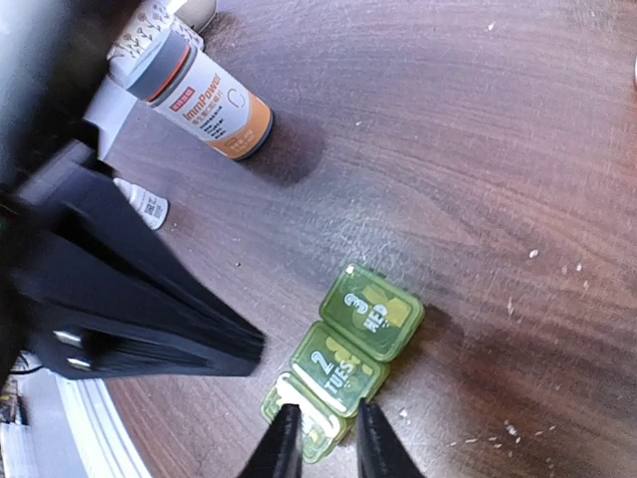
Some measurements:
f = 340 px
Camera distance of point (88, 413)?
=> 29.0 cm.
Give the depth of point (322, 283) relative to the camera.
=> The camera is 18.1 cm from point (322, 283).
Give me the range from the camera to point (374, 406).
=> Depth: 8.5 cm.
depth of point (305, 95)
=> It's about 24.5 cm away.
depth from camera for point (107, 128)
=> The depth is 52.5 cm.
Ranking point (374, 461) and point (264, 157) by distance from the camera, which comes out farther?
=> Probably point (264, 157).
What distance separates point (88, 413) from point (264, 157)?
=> Estimated: 35.5 cm.
